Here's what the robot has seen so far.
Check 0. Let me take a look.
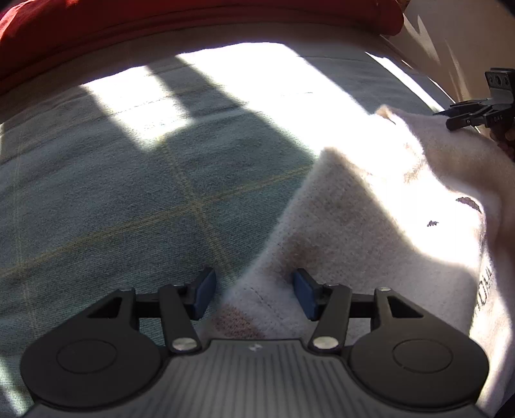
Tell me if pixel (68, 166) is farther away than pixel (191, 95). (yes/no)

no

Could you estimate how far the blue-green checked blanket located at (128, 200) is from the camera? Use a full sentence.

From the viewpoint of this photo, the blue-green checked blanket located at (128, 200) is 16.5 cm away.

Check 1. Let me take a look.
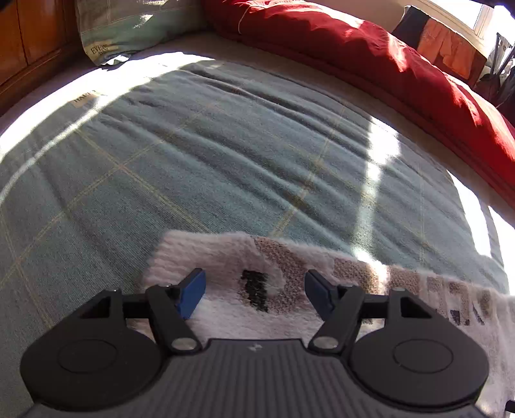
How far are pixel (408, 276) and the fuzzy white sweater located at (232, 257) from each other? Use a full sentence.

The fuzzy white sweater located at (232, 257) lies at a distance from pixel (408, 276) of about 16.5 cm.

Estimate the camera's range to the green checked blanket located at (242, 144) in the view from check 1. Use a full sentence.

The camera sees the green checked blanket located at (242, 144) in the view from check 1 at a depth of 26.3 cm.

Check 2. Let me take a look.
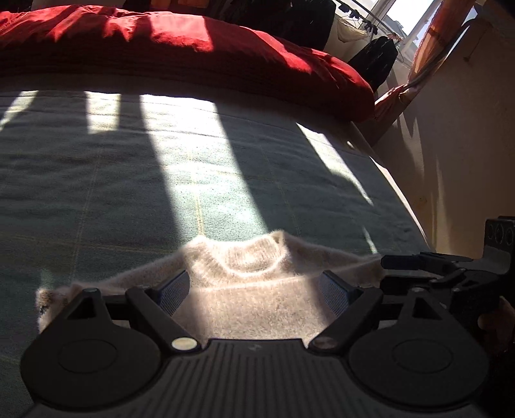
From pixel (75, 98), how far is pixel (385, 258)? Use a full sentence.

The real-world distance between pixel (75, 98) and pixel (385, 258) is approximately 64.6 cm.

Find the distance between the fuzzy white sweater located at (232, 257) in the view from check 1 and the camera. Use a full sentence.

Along the camera's viewing axis, the fuzzy white sweater located at (232, 257) in the view from check 1 is 17.2 cm out.

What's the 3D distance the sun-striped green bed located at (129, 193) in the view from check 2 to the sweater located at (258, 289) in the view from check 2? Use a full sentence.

The sweater located at (258, 289) in the view from check 2 lies at a distance from the sun-striped green bed located at (129, 193) in the view from check 2 of about 21.7 cm.

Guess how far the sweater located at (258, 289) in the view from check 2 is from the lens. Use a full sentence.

From where the picture was taken, the sweater located at (258, 289) in the view from check 2 is about 25.2 cm away.

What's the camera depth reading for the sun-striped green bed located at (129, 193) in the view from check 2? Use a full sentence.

The photo places the sun-striped green bed located at (129, 193) in the view from check 2 at a depth of 30.3 cm.

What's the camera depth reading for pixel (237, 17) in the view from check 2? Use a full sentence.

In camera coordinates, pixel (237, 17) in the view from check 2 has a depth of 125.4 cm.

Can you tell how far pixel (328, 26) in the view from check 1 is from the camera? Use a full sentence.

Relative to the camera, pixel (328, 26) in the view from check 1 sits at a depth of 42.9 cm.

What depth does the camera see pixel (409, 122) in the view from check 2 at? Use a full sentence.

The scene depth at pixel (409, 122) in the view from check 2 is 153.8 cm.

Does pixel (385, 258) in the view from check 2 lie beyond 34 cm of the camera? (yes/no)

no

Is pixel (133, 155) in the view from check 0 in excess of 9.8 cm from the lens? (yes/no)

yes

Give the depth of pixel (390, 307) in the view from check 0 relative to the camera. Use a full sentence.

The photo places pixel (390, 307) in the view from check 0 at a depth of 8.3 cm.

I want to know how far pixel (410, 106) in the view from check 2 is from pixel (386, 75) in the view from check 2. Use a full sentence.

The actual distance between pixel (410, 106) in the view from check 2 and pixel (386, 75) in the view from check 2 is close to 35.1 cm.

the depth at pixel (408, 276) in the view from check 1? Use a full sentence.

Pixel (408, 276) in the view from check 1 lies at roughly 19.0 cm from the camera.

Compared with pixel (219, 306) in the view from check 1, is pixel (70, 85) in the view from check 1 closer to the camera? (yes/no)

no

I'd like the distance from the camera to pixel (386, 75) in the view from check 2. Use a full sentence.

The range from the camera to pixel (386, 75) in the view from check 2 is 159.1 cm.

